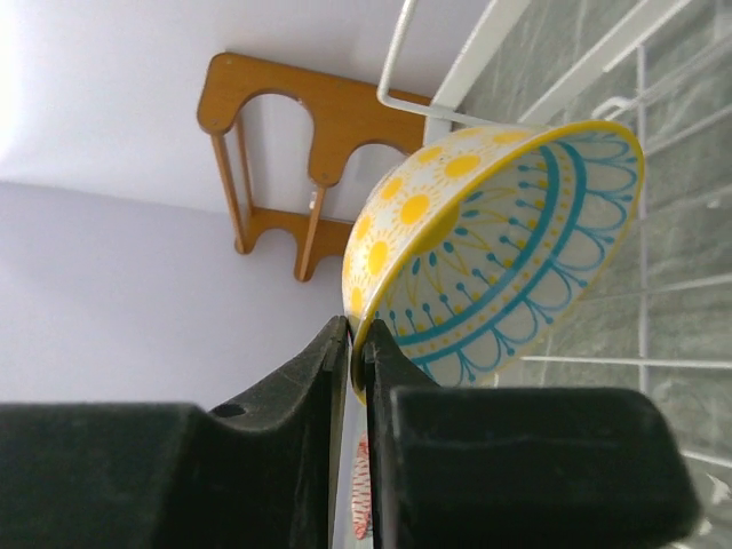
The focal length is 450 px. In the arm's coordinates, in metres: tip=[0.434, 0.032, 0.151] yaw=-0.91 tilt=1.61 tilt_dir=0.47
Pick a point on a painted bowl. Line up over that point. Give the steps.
Painted bowl: at (478, 239)
Where the gripper would land: right of the image
Gap right in the image ~ 0.005 m, after correcting for the viewing angle (in raw pixels, the point is left of the landing spot)
Gap up in the image ~ 0.056 m
Image right, in the arm's axes = (cos(yaw), sin(yaw)) = (cos(-0.91), sin(-0.91)) = (0.614, -0.790)
Image up, in the arm's axes = (-sin(yaw), cos(yaw)) = (0.790, 0.614)
Move = gap right * image right + gap up * image up = 0.005 * (0.614, -0.790) + 0.056 * (0.790, 0.614) = (0.047, 0.030) m
Target = tip + move = (0.434, 0.032) + (0.047, 0.030) = (0.481, 0.062) m
Distance to move = sqrt(0.047**2 + 0.030**2) = 0.056 m
Lined up to begin with (within 0.02 m)? 0.056 >= 0.02, so no
